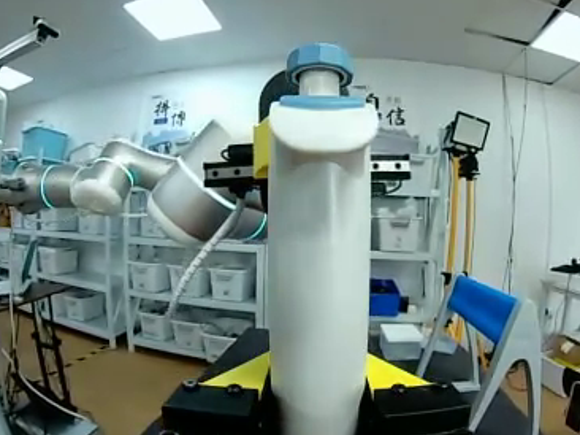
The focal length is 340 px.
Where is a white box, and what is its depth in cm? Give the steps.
Pixel: (233, 284)
Opposite edges: (210, 283), (253, 285)
Span in the image = sqrt((253 - 210)^2 + (285 - 283)^2) = 43 px
Real span: about 31.5 cm
Depth = focal length * real span / span in the image = 340 * 31.5 / 43 = 249.1 cm
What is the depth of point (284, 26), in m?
2.228
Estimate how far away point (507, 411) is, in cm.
52.2
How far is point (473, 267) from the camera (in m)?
2.629
